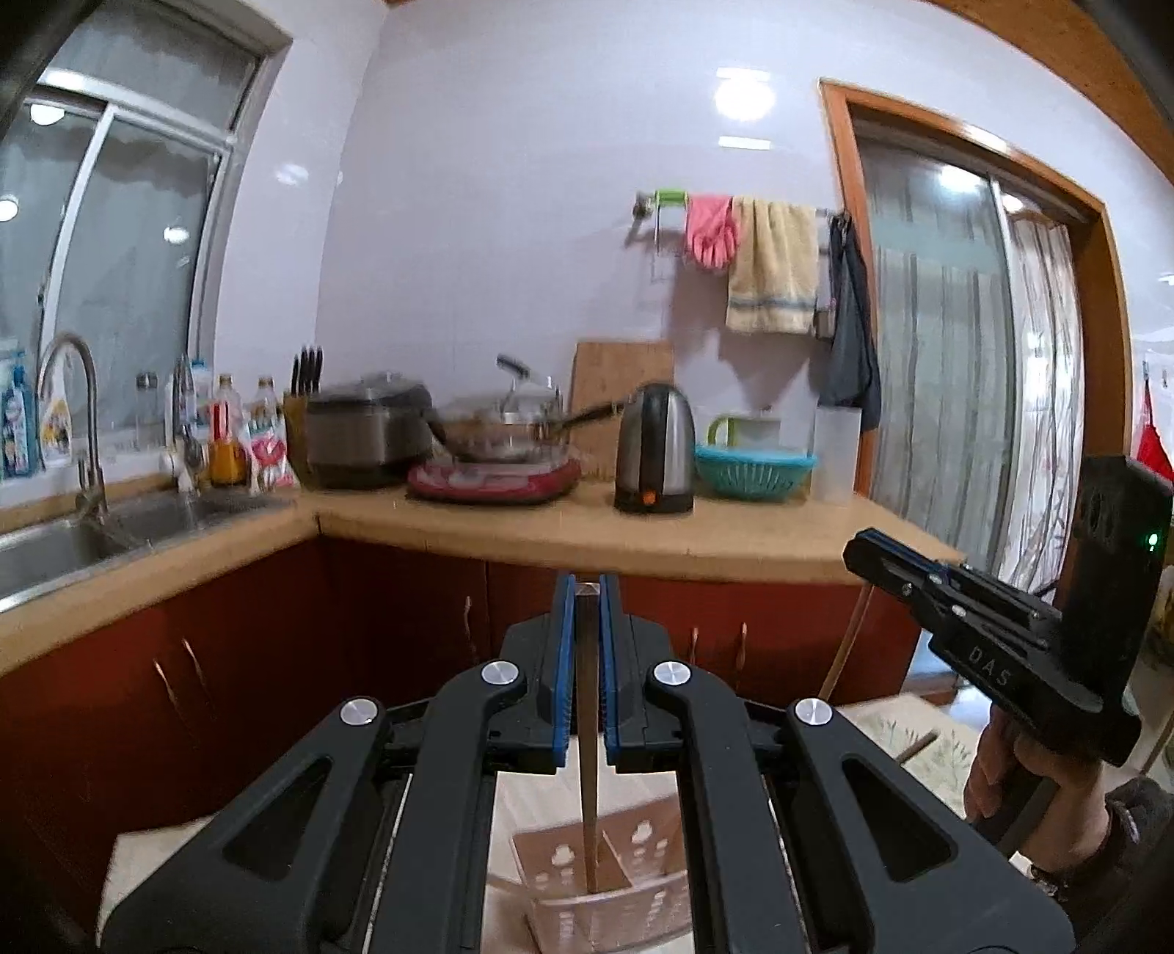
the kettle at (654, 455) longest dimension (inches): 8.6
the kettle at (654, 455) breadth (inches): 5.3
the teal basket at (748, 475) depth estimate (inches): 34.1
